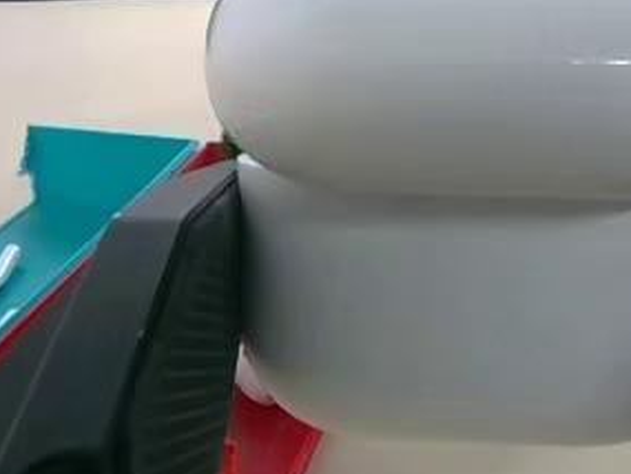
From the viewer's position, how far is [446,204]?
0.08 metres

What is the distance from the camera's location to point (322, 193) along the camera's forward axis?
0.09 metres

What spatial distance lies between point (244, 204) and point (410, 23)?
0.090 ft

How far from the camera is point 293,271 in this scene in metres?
0.09

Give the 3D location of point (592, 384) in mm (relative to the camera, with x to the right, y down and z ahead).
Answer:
(27, 15, 86)

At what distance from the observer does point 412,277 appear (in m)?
0.09

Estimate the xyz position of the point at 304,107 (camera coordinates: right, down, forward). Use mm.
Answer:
(-1, -11, 78)

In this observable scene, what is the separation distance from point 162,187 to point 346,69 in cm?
2.6

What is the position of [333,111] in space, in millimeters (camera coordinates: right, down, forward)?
(1, -11, 77)

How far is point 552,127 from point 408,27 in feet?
0.05

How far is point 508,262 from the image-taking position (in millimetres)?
84

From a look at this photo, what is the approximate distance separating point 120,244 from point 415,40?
0.103 feet

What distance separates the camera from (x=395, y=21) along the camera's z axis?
0.08 meters

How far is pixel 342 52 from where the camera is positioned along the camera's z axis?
0.08 metres

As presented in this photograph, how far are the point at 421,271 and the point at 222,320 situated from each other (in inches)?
0.79

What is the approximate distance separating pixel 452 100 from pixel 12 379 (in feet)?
0.13

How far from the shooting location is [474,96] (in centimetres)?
7.5

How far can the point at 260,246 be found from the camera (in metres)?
0.09
